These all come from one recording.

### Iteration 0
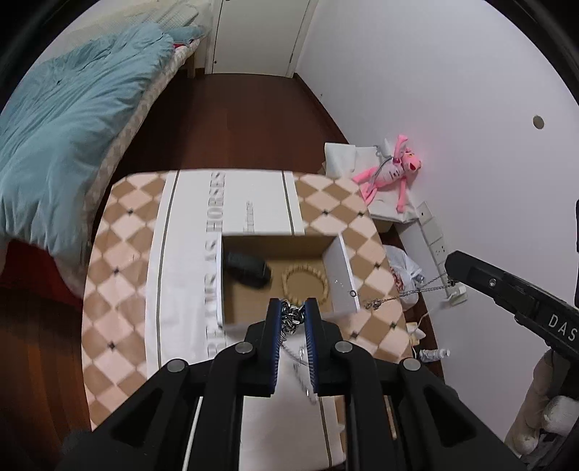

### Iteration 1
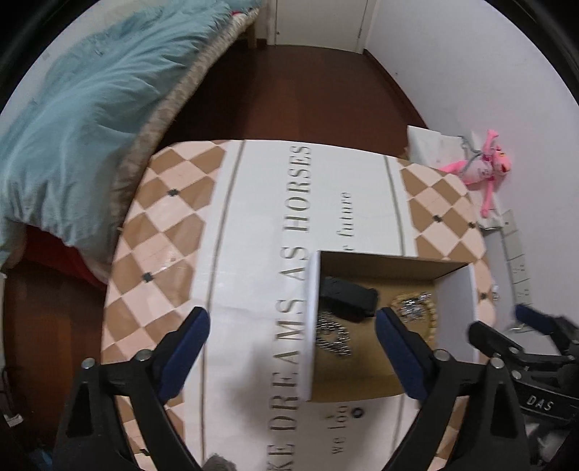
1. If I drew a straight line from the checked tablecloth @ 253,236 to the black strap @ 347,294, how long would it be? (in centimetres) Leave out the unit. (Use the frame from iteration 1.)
12.7
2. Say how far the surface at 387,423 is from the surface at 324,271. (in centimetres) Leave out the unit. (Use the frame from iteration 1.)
20.0
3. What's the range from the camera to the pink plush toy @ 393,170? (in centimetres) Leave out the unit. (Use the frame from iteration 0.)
82.3
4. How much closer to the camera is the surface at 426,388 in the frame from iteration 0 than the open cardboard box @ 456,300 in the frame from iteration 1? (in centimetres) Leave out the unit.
14.1
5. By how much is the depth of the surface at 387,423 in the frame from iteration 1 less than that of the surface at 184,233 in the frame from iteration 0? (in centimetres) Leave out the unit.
16.5
